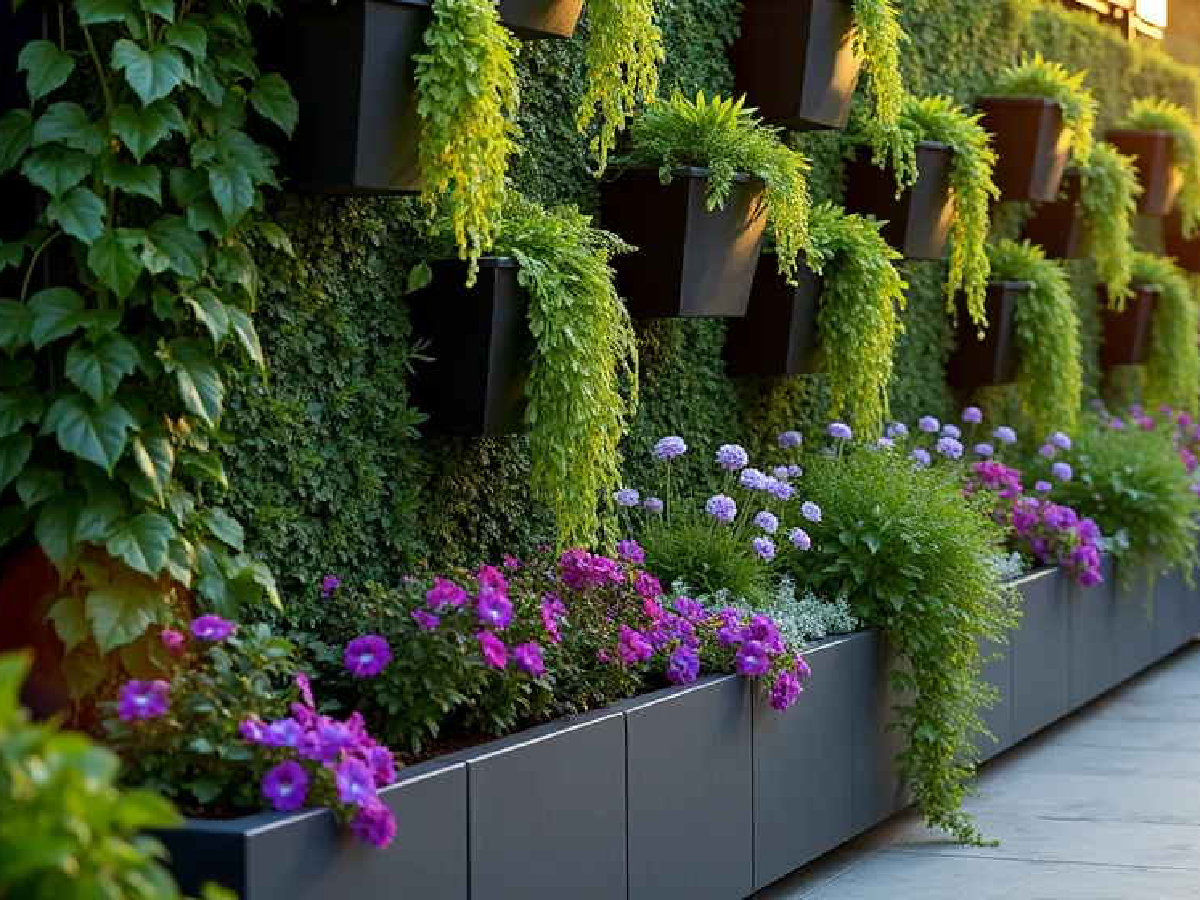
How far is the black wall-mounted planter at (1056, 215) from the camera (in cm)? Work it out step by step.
Edges: (1069, 169), (1070, 258)
True size ≈ 35.9 cm
Size in the image = √((1070 − 1069)² + (258 − 169)²) = 89 px
Focal length ≈ 2140 px
Distance = focal length × true size ÷ size in the image = 2140 × 35.9 ÷ 89 = 863.2 cm
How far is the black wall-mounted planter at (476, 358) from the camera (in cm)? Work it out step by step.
Edges: (455, 259), (455, 436)
True size ≈ 37.5 cm
Size in the image = 436 − 259 = 177 px
Distance = focal length × true size ÷ size in the image = 2140 × 37.5 ÷ 177 = 453.4 cm
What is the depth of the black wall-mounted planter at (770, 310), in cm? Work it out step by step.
Edges: (770, 254), (770, 378)
True size ≈ 35.0 cm
Size in the image = 378 − 254 = 124 px
Distance = focal length × true size ÷ size in the image = 2140 × 35.0 ÷ 124 = 604.0 cm
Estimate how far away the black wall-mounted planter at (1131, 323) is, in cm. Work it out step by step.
Edges: (1137, 284), (1123, 366)
True size ≈ 36.4 cm
Size in the image = √((1137 − 1123)² + (366 − 284)²) = 83 px
Distance = focal length × true size ÷ size in the image = 2140 × 36.4 ÷ 83 = 938.5 cm
